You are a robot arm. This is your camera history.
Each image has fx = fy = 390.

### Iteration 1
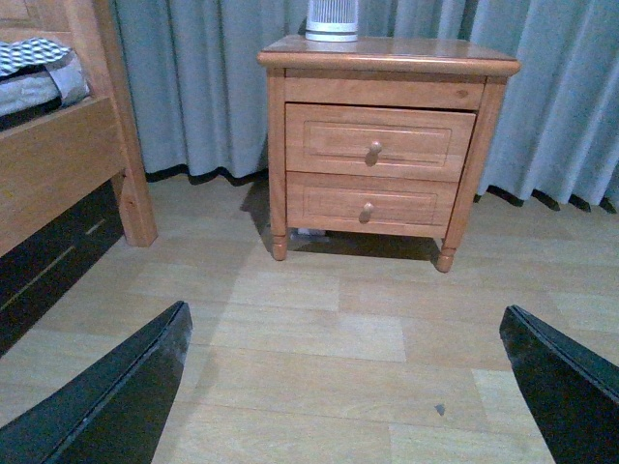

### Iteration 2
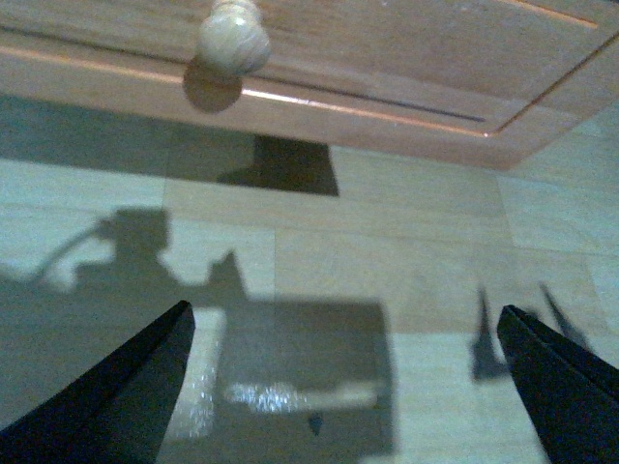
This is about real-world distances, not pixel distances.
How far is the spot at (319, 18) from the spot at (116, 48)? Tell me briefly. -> I get 3.4 in.
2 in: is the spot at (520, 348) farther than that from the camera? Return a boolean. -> True
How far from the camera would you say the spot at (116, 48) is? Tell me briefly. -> It's roughly 6.4 in from the lens.
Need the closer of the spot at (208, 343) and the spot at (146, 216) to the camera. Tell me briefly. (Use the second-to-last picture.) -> It's the spot at (208, 343).
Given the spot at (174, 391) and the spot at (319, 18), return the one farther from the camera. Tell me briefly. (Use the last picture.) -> The spot at (319, 18) sits farther back.
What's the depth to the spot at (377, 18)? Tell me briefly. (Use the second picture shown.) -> About 6.0 in.
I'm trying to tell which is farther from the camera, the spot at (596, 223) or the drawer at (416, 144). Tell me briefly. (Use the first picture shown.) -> Farther: the spot at (596, 223)
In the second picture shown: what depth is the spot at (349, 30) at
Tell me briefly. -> It's about 6.2 in away.
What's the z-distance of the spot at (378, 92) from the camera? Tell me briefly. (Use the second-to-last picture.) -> Estimated at 28.5 in.
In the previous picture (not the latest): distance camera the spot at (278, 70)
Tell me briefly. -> 28.4 in, roughly.
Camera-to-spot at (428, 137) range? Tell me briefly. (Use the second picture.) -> Approximately 8.7 in.
